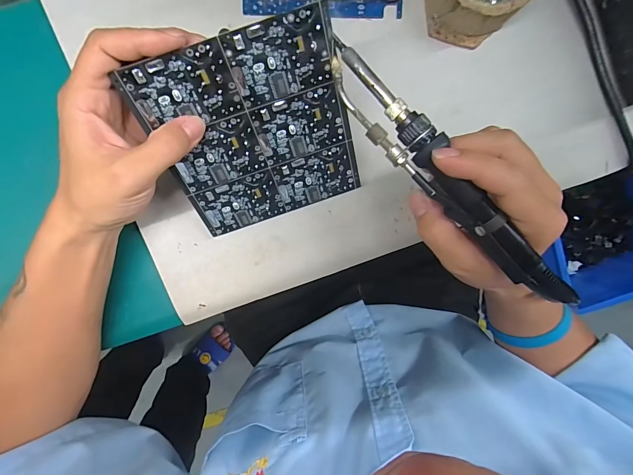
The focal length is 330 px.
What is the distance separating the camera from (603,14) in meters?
0.284

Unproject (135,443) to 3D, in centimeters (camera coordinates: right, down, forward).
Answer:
(-15.9, 18.1, 29.3)

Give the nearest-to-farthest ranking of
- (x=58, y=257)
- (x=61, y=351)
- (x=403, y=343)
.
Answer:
(x=58, y=257)
(x=61, y=351)
(x=403, y=343)

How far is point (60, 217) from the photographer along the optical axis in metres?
0.223

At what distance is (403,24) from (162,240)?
0.287 m

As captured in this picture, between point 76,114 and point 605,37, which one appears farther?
point 605,37

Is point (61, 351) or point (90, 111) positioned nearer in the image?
point (90, 111)

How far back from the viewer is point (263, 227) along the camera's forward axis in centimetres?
30.9

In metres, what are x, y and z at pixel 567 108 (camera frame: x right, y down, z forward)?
(0.222, -0.114, 0.295)

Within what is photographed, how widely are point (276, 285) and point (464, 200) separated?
0.183m

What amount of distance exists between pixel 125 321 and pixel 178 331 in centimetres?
83.6

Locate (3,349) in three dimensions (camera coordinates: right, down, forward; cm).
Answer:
(-23.0, 8.3, 24.5)

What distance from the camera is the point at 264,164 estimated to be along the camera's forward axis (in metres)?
0.261

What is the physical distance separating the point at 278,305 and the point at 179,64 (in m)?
0.381

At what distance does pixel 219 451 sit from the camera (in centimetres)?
27.8

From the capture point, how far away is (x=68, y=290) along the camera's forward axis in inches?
9.71

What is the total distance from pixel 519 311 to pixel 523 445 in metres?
0.099

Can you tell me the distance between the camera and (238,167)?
0.258 meters

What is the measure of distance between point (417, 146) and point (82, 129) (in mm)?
201

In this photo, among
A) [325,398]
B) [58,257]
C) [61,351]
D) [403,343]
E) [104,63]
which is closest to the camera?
[104,63]

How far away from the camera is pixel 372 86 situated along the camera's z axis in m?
0.200

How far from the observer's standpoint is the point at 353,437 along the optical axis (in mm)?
276
